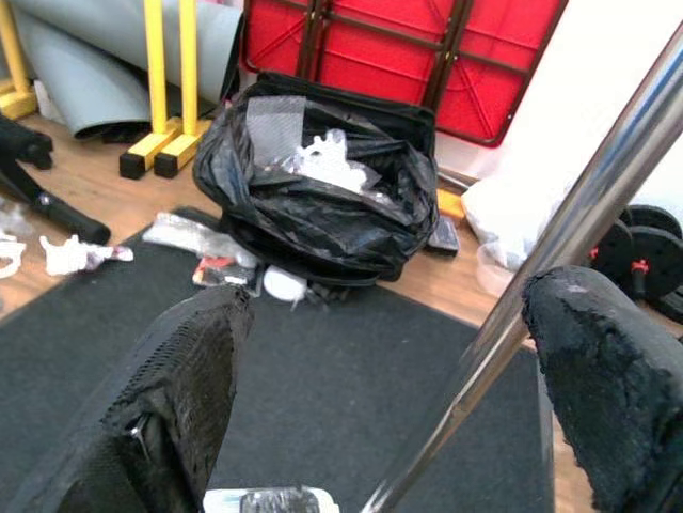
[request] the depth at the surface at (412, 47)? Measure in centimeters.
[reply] In camera coordinates, the surface at (412, 47) has a depth of 117.1 centimeters.
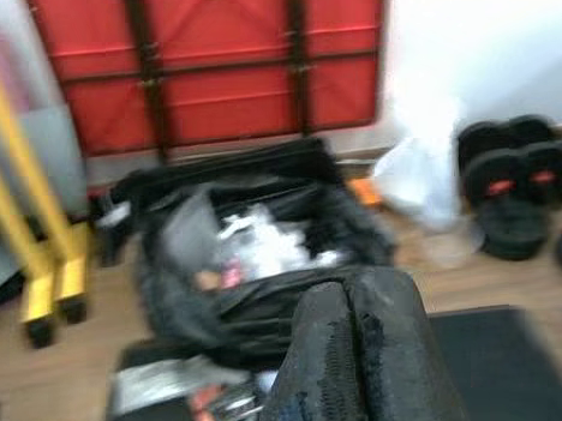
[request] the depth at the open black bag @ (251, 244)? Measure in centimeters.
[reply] In camera coordinates, the open black bag @ (251, 244) has a depth of 103.0 centimeters.
